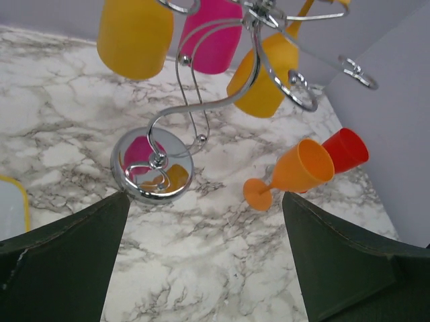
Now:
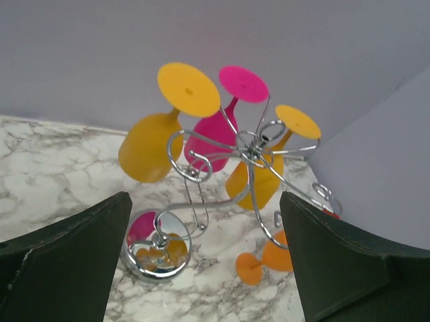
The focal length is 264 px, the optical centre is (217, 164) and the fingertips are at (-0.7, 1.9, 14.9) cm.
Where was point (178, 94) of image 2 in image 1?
out of view
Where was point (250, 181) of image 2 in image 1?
[257, 60]
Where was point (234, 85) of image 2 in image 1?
out of view
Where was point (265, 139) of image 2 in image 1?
out of view
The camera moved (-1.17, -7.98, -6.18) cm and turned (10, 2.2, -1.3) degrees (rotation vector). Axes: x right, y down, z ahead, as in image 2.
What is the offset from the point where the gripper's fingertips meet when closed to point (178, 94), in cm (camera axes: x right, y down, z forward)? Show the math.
Same point in image 1: out of view, so can't triangulate
Estimated depth ≈ 28.0 cm
Right of the camera = (x - centre x) * depth / focal length = (178 - 217) * 28.0 / 264 = -4.1 cm
Down from the camera = (y - centre y) * depth / focal length = (94 - 164) * 28.0 / 264 = -7.4 cm
Offset = (right, down, depth) - fingertips = (-4.1, -7.4, 28.0) - (-0.7, 1.9, 14.9) = (-3.4, -9.3, 13.1) cm
Between the fingers? no
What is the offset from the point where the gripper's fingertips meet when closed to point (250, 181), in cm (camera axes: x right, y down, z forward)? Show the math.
Same point in image 1: (257, 60)
Lens distortion: small
Without the rotation = (257, 60) rotated by (-10, -2.2, 1.3) degrees = (247, 111)
Disparity in y = 111 - 181 = -70 px
Pixels from centre = 111 - 164 = -53 px
Depth = (focal length * move down - pixels from centre * move ahead) / disparity = (264 * (-7.98) - (-53) * (-6.18)) / (-70) = (-2106.72 - 327.54) / (-70) = -2434.26 / (-70) = 34.8 cm
Right of the camera = (x - centre x) * depth / focal length = (250 - 217) * 34.8 / 264 = 4.3 cm
Down from the camera = (y - centre y) * depth / focal length = (181 - 164) * 34.8 / 264 = 2.2 cm
Offset = (right, down, depth) - fingertips = (4.3, 2.2, 34.8) - (-0.7, 1.9, 14.9) = (5.0, 0.3, 19.9) cm
Between the fingers? no
